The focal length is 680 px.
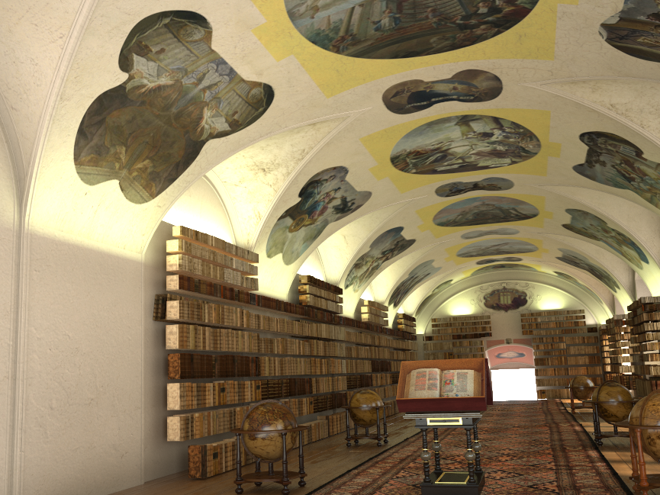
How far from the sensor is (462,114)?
50.6ft

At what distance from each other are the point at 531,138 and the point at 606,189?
3.63 metres

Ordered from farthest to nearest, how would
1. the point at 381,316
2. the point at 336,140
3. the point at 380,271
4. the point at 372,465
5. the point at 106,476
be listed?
the point at 381,316, the point at 380,271, the point at 336,140, the point at 372,465, the point at 106,476

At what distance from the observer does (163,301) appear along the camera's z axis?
526 inches

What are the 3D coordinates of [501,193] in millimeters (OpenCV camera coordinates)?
(5625, -1771, 22426)

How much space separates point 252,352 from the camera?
16.3 metres

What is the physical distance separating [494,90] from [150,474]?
10.1m

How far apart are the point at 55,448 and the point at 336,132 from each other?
869 cm

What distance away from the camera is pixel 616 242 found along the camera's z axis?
2386 centimetres

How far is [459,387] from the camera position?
9.66 meters

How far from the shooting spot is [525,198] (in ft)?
74.9

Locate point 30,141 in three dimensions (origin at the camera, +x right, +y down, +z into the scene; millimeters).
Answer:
(-4272, -1511, 9549)

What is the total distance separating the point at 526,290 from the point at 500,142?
941 inches

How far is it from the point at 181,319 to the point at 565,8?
8592 millimetres

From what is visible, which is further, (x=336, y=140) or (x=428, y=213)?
(x=428, y=213)

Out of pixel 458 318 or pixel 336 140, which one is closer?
pixel 336 140

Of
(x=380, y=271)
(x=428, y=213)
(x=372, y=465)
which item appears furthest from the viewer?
(x=380, y=271)

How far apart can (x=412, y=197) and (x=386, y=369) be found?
35.7 feet

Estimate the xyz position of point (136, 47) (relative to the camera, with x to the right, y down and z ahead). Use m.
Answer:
(-2.75, -2.84, 9.61)

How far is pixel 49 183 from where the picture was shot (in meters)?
9.97

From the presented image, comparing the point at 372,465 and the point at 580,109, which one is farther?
the point at 580,109

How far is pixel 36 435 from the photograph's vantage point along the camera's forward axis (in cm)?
947

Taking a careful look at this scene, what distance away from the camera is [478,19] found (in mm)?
11215
